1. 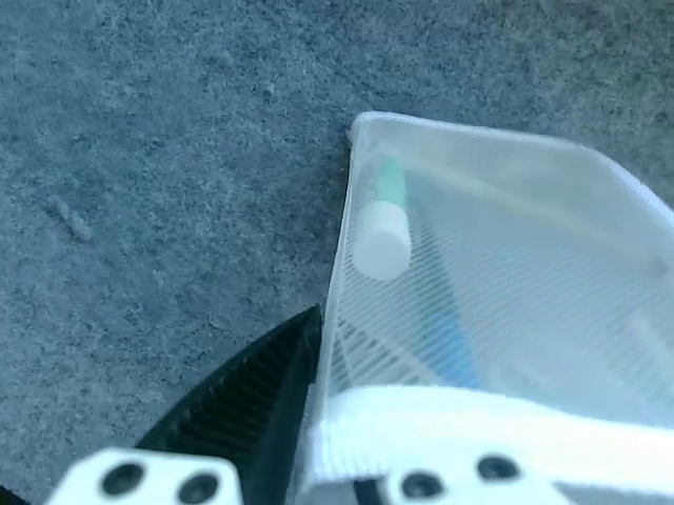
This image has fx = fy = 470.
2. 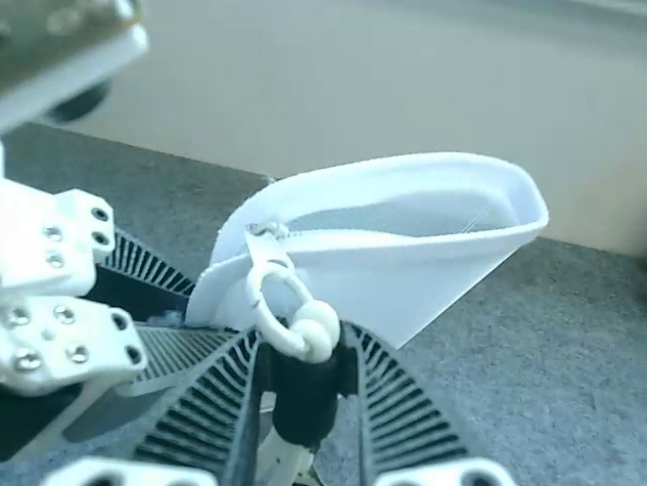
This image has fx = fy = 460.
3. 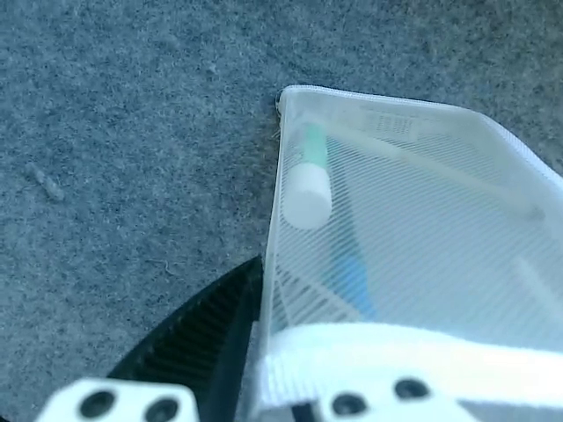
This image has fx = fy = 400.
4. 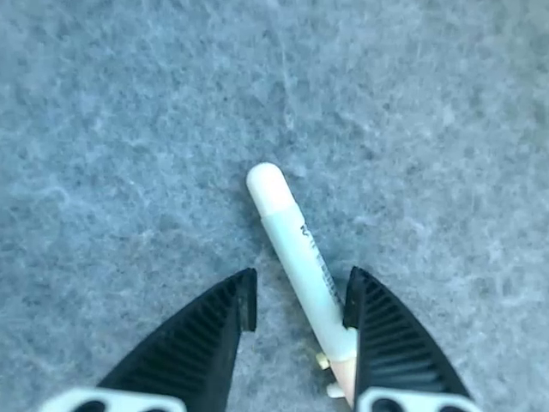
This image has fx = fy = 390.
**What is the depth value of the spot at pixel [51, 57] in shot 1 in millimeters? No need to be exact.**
226

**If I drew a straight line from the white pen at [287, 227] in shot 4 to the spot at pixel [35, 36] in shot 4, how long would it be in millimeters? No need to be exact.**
92

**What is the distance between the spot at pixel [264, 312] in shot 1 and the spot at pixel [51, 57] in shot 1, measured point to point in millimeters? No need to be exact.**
160

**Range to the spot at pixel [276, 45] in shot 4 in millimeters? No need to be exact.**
116

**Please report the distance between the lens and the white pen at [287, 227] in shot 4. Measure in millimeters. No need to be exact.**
112

